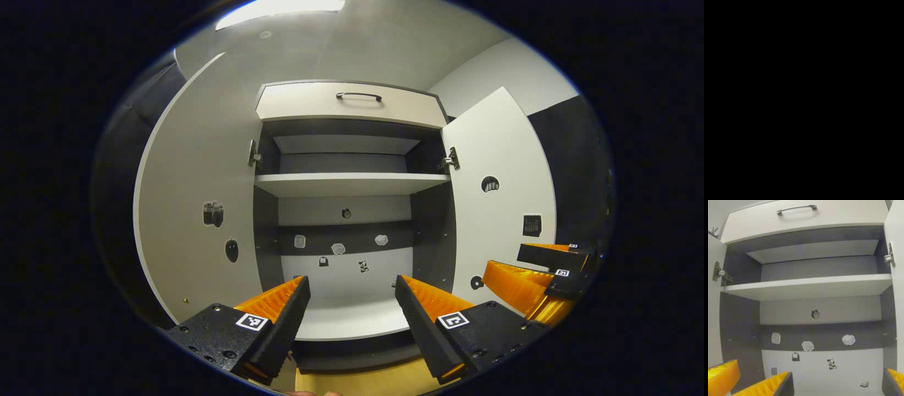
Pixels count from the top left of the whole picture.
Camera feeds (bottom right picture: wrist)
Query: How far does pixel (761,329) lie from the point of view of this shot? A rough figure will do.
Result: 657 mm
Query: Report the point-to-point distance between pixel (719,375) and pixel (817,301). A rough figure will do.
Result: 520 mm
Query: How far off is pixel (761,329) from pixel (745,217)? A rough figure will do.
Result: 464 mm
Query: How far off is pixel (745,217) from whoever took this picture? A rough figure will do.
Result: 451 mm
